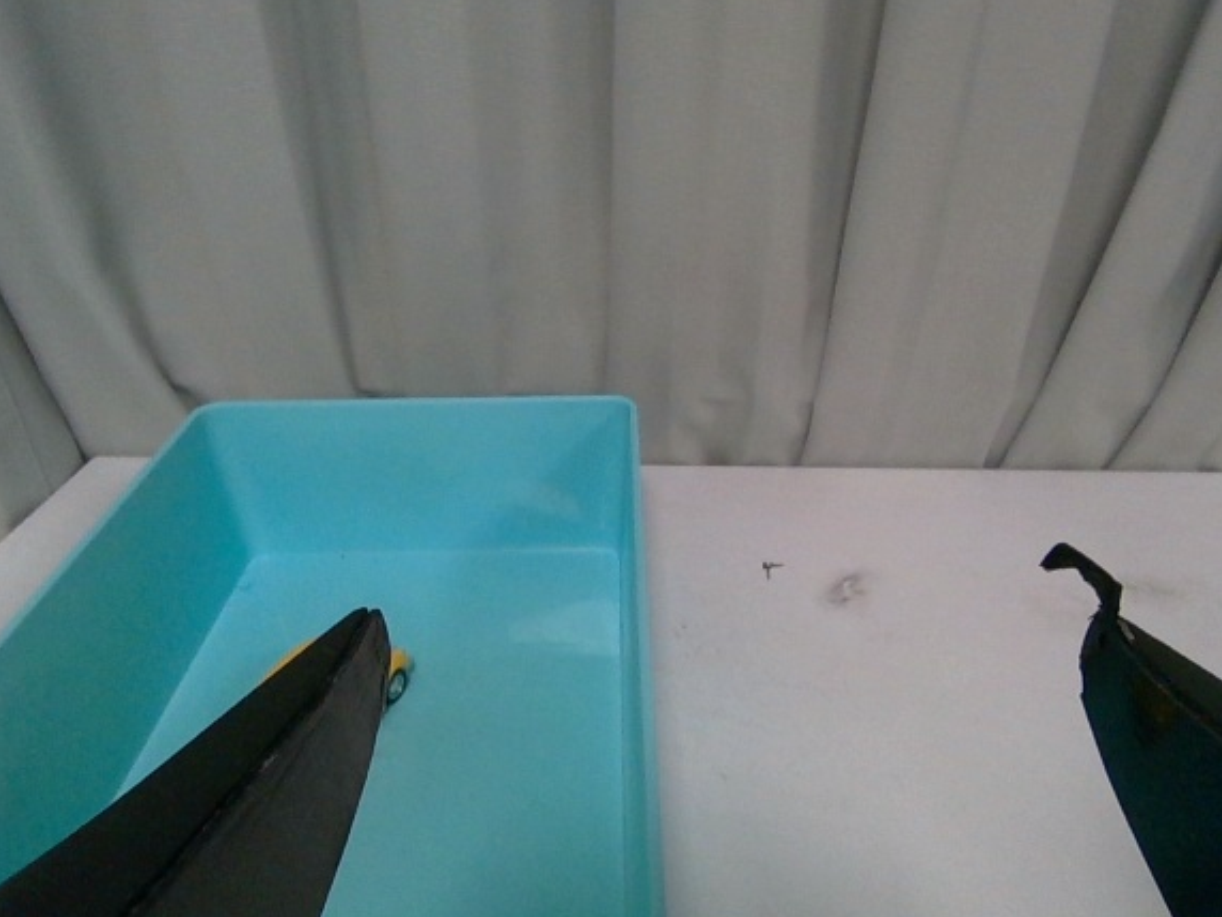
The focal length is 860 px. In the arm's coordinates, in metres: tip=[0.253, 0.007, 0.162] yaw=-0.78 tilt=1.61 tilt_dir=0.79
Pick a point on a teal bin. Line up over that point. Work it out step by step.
Teal bin: pixel (599, 469)
Spot straight below the gripper: below the picture
Error right in the picture ≈ -0.028 m
Error up in the picture ≈ 0.340 m
Picture right, in the arm's axes = (cos(yaw), sin(yaw)) = (cos(-0.78), sin(-0.78)) = (0.711, -0.703)
Picture up, in the arm's axes = (-sin(yaw), cos(yaw)) = (0.703, 0.711)
Move = error right × picture right + error up × picture up = -0.028 × (0.711, -0.703) + 0.340 × (0.703, 0.711) = (0.219, 0.261) m
Goal = tip + move = (0.253, 0.007) + (0.219, 0.261) = (0.472, 0.268) m
Length of the move = √(0.219² + 0.261²) = 0.341 m
Lined up before moving (within 0.02 m)? 0.341 ≥ 0.02, so no
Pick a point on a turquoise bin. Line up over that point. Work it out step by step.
Turquoise bin: pixel (599, 550)
Spot straight below the gripper: below the picture
Error right in the picture ≈ -0.028 m
Error up in the picture ≈ 0.342 m
Picture right, in the arm's axes = (cos(yaw), sin(yaw)) = (cos(-0.78), sin(-0.78)) = (0.711, -0.703)
Picture up, in the arm's axes = (-sin(yaw), cos(yaw)) = (0.703, 0.711)
Move = error right × picture right + error up × picture up = -0.028 × (0.711, -0.703) + 0.342 × (0.703, 0.711) = (0.221, 0.263) m
Goal = tip + move = (0.253, 0.007) + (0.221, 0.263) = (0.474, 0.270) m
Length of the move = √(0.221² + 0.263²) = 0.344 m
Lined up before moving (within 0.02 m)? 0.344 ≥ 0.02, so no
